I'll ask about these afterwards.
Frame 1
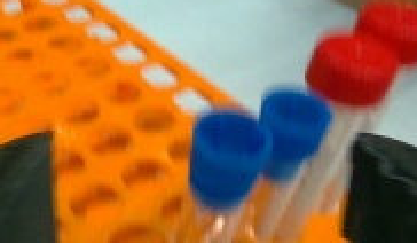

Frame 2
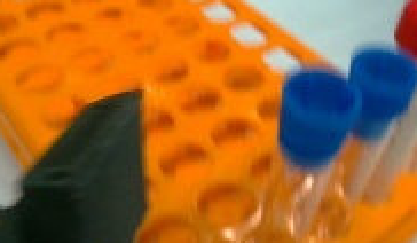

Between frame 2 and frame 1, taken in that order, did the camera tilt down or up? up
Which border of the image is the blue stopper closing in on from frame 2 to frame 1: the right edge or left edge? left edge
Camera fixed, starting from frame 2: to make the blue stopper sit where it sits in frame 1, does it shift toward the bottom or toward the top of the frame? toward the bottom
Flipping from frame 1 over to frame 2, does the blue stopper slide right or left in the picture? right
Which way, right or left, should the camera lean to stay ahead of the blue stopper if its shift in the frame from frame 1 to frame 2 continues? right
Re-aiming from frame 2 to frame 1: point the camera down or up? up
